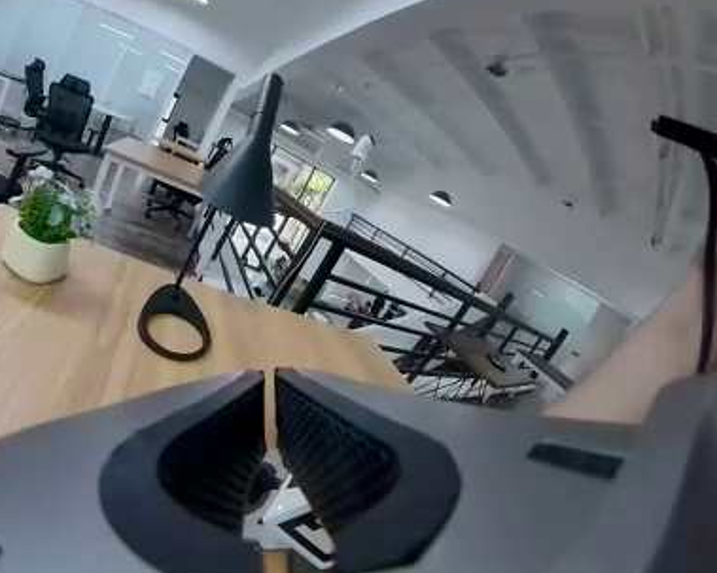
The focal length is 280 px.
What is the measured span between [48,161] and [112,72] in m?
2.69

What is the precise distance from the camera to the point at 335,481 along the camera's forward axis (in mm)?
83

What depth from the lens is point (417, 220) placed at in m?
6.69

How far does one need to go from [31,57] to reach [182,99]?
2.78 meters

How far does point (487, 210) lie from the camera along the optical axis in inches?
232.27

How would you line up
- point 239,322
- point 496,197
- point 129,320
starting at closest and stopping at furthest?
1. point 129,320
2. point 239,322
3. point 496,197

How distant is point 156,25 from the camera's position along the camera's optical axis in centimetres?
253.6

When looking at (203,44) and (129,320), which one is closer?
(129,320)

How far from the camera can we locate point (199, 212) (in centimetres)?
266.9

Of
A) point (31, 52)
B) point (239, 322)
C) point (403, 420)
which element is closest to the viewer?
point (403, 420)

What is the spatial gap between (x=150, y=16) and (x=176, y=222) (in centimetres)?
377.9

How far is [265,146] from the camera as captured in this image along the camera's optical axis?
40.6 centimetres

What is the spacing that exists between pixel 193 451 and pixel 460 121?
536.6 cm

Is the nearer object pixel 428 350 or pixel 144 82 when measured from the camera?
pixel 428 350

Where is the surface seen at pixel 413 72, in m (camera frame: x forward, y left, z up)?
(3.604, -1.010, 3.047)

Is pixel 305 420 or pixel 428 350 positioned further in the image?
pixel 428 350

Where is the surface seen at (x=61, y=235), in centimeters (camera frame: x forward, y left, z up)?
(29.6, 47.5, 6.0)

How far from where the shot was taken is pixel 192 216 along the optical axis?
9.364 feet

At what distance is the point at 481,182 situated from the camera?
5984mm

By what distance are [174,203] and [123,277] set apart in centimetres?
279.3

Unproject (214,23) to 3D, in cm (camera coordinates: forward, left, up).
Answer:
(303.8, 210.7, 437.4)

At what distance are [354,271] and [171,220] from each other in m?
3.68

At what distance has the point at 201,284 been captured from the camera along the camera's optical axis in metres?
0.66
